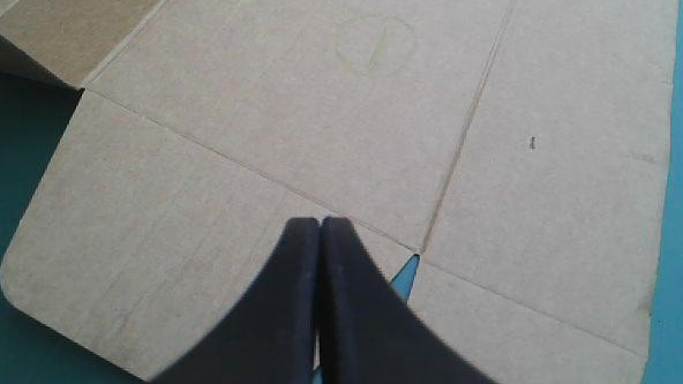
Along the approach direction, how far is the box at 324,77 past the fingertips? About 20.9 cm.
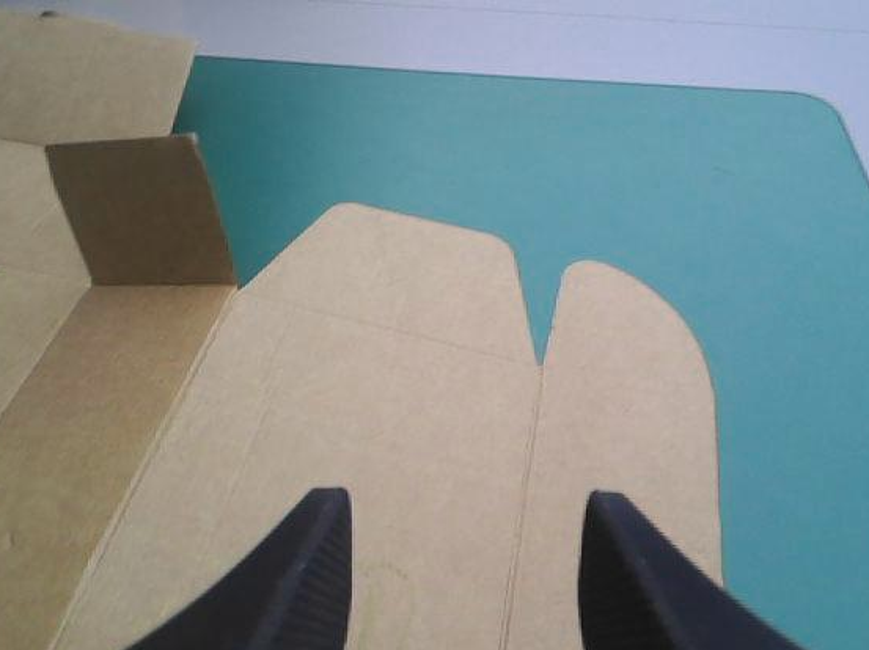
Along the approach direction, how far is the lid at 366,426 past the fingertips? About 27.9 cm.
